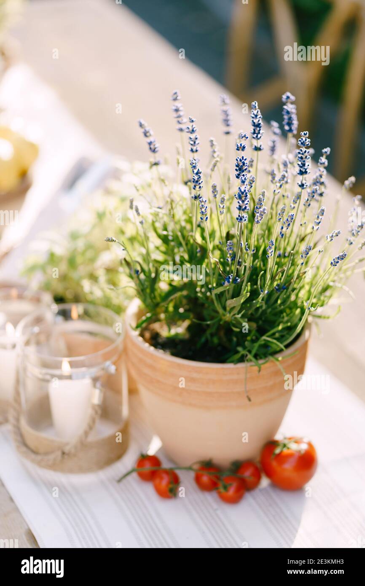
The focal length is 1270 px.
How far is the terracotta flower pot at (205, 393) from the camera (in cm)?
119.0
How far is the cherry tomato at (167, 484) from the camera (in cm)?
122.6
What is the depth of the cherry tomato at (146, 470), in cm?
124.5
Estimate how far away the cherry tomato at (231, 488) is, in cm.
121.5
